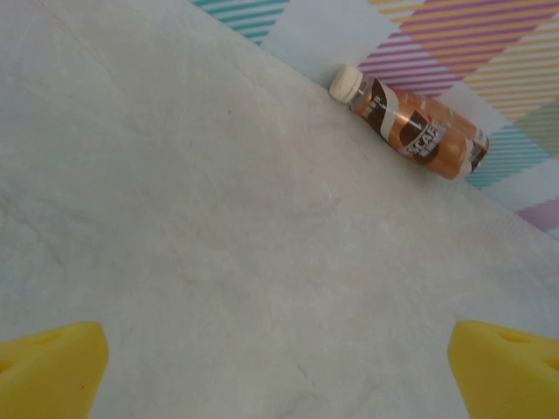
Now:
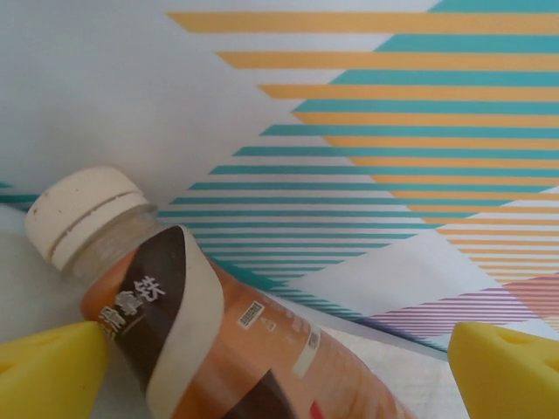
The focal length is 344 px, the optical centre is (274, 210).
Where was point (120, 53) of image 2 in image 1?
out of view
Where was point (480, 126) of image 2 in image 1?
out of view
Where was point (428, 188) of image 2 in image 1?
out of view
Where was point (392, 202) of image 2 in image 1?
out of view
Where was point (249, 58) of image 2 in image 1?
out of view
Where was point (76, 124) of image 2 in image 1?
out of view
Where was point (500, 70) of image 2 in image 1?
out of view
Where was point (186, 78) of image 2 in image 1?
out of view
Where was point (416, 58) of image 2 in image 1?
out of view
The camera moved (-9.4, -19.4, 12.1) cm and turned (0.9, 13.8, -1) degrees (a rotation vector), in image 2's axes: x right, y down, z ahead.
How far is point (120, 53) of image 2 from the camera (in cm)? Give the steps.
In image 1: out of view, so can't triangulate
Estimated depth ≈ 7.0 cm
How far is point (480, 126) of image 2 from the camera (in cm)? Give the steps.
In image 1: out of view, so can't triangulate
Estimated depth ≈ 8.8 cm
